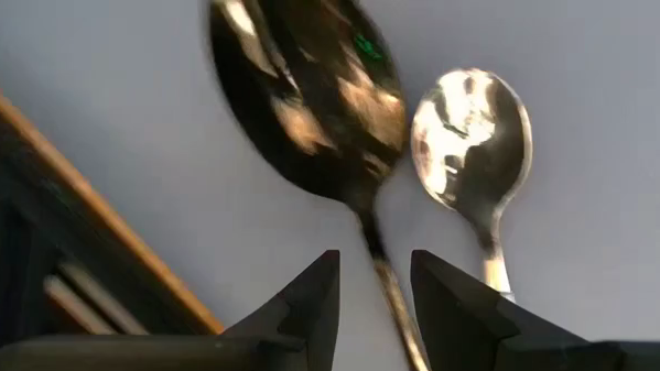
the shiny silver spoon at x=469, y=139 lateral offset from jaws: right: 2.3 centimeters
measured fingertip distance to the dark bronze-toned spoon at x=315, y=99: 5.2 centimeters
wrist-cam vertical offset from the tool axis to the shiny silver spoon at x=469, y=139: up: 3.9 centimeters
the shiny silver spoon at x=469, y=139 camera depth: 9.2 centimeters
